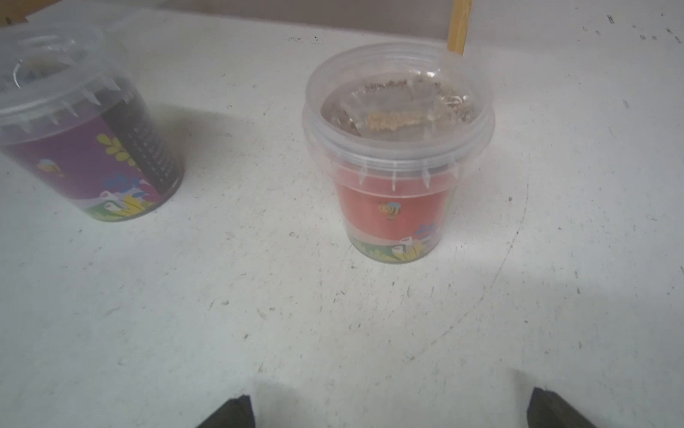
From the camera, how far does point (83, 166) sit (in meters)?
0.14

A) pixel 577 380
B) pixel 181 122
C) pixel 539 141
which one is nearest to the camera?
pixel 577 380

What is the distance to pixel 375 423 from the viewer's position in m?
0.10

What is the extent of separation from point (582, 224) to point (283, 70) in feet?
0.80

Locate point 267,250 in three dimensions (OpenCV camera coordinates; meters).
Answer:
(-0.036, 0.018, 0.148)

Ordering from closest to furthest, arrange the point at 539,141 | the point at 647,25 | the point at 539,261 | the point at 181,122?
the point at 539,261
the point at 539,141
the point at 181,122
the point at 647,25

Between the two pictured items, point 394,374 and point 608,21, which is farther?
point 608,21

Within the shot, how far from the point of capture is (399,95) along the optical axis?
0.12 m

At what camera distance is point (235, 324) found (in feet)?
0.41

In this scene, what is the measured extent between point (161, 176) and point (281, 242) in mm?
72

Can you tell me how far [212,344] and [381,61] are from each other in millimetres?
128

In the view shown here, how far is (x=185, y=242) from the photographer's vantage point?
0.15 m

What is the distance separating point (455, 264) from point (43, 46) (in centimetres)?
21.2

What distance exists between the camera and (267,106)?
0.751ft

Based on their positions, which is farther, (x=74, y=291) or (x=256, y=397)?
(x=74, y=291)

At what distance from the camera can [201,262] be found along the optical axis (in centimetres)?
14.7

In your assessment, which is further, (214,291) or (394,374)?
(214,291)

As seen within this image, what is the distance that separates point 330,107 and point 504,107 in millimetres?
166

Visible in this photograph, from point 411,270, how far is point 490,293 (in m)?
0.04

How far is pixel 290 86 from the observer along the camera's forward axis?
0.803 ft

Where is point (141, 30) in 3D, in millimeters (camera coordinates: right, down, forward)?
(-194, -166, 325)

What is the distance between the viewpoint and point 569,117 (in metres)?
0.20

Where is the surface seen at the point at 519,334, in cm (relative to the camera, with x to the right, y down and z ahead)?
(7.5, 4.7, 11.1)
